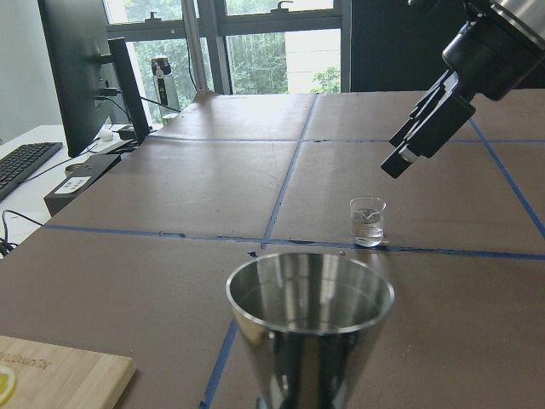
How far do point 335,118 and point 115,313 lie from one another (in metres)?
0.754

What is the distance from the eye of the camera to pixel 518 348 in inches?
15.97

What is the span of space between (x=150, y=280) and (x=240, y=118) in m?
0.674

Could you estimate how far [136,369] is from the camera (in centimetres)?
42.1

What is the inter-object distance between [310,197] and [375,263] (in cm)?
20.6

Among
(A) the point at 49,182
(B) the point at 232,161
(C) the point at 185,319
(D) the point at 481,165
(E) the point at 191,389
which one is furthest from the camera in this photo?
(A) the point at 49,182

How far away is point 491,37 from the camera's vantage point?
33.6 cm

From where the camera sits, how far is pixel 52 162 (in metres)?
1.197

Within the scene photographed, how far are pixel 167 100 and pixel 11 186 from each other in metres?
0.517

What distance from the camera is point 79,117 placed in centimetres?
86.2

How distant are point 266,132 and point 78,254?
1.810 ft

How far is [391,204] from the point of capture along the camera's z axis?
666mm

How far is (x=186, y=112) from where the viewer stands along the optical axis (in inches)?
47.18

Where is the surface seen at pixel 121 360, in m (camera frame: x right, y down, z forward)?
(-0.157, 0.160, 0.410)

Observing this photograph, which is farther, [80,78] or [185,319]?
[80,78]

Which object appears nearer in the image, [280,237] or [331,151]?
[280,237]

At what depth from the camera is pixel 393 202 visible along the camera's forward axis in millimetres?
671

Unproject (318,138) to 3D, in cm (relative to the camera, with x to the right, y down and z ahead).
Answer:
(10.9, -16.2, 93.8)

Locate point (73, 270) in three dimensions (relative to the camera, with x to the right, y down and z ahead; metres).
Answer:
(-0.289, 0.093, 0.575)

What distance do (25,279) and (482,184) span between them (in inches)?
29.47

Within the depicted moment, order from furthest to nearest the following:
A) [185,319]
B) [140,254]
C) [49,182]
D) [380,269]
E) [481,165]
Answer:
[49,182], [481,165], [140,254], [380,269], [185,319]

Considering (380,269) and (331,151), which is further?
(331,151)

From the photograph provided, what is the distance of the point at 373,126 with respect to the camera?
982mm
